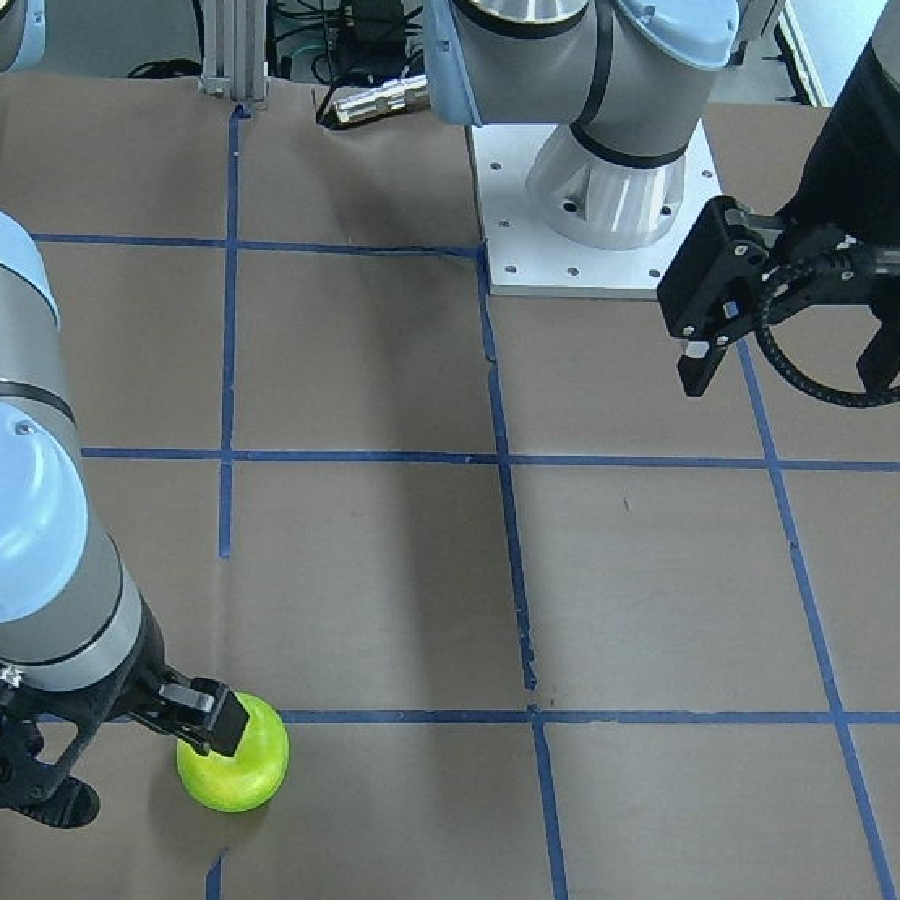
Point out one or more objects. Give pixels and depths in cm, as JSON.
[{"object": "silver metal cylinder", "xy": [390, 96], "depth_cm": 118.1}]
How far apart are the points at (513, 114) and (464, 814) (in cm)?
58.9
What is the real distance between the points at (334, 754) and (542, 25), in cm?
59.4
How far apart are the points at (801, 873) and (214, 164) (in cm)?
83.8
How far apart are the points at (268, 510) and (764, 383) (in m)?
0.478
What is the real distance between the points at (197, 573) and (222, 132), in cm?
51.4
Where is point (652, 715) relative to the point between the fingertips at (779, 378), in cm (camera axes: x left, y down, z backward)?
-3.3, 21.2, -31.5
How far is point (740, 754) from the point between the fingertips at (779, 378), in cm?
40.2
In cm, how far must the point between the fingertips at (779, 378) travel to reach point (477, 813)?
40.3
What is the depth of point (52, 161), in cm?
114.5
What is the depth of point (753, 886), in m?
0.807
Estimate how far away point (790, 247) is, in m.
0.465
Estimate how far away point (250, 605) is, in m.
0.900
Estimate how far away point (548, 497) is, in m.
0.968
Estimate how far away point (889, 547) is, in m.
0.952
